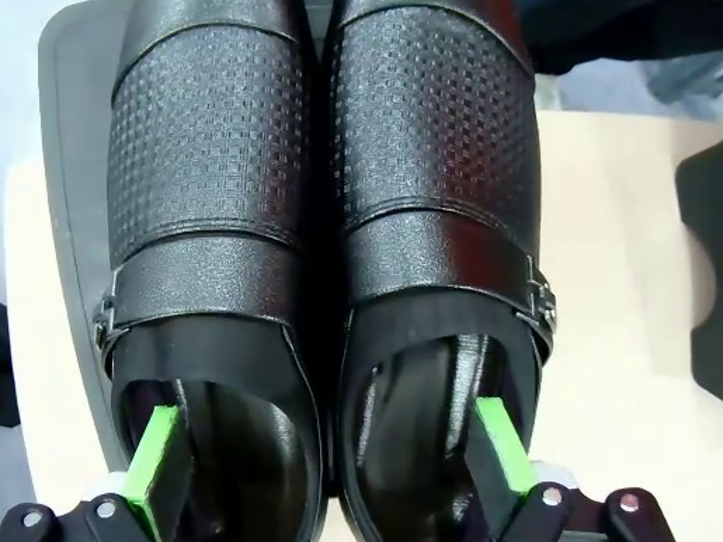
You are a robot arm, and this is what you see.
Work out how far the surface at 412,205 is from the camera's viewpoint. A rough figure will do.
Answer:
roughly 0.13 m
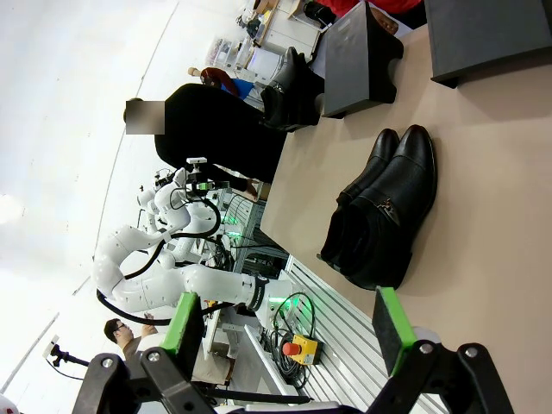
Work out how far the surface at 324,358 is from the camera's viewpoint. A rough figure will do.
Answer:
roughly 0.81 m
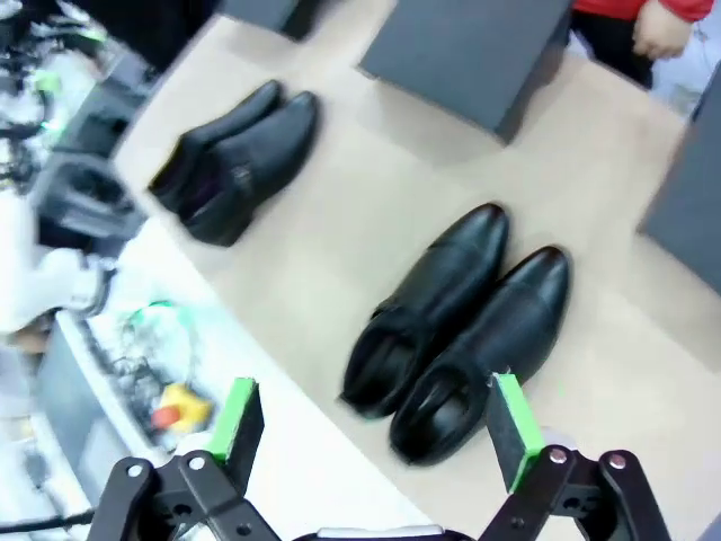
Work out how far the surface at 442,388 is from the camera's viewpoint. A rough figure will do.
Answer:
roughly 0.35 m
